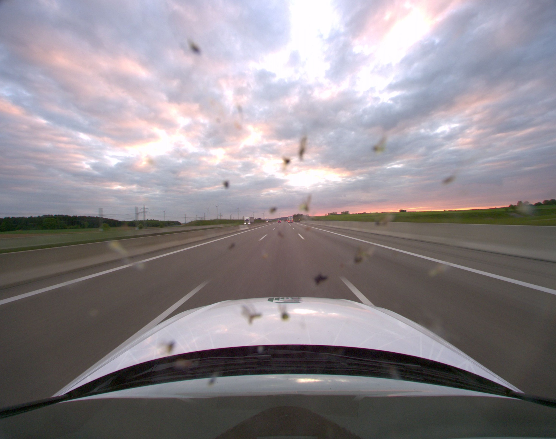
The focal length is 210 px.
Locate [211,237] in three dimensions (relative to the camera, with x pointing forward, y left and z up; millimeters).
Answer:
(18993, 6465, -1719)

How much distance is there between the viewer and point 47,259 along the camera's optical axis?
609 cm

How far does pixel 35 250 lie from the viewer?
6.09 meters

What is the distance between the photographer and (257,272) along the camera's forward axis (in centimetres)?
622

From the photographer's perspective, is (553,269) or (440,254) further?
(440,254)

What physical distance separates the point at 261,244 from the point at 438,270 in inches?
370

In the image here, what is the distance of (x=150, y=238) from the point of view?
10817 millimetres

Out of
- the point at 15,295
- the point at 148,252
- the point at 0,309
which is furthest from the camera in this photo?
the point at 148,252

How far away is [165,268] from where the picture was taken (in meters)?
6.98

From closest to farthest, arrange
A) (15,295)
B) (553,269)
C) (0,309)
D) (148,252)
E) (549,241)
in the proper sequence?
(0,309) → (15,295) → (553,269) → (549,241) → (148,252)

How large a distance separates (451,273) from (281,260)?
512 centimetres

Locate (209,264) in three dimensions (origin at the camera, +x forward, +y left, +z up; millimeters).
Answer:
(7599, 2646, -1661)

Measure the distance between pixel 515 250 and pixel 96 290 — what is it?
44.9ft

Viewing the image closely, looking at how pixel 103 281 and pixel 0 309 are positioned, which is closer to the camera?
pixel 0 309

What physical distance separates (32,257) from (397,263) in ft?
35.5

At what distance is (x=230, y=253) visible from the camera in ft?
32.8

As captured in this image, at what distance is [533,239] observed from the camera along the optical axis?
754cm

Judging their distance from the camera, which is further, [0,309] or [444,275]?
[444,275]

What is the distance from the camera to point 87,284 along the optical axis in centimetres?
538

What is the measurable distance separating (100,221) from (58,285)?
284ft

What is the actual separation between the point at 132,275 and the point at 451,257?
10.9 meters

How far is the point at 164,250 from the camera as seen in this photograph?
1169 centimetres

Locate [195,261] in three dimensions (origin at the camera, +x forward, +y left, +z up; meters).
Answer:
(8.32, 3.44, -1.69)
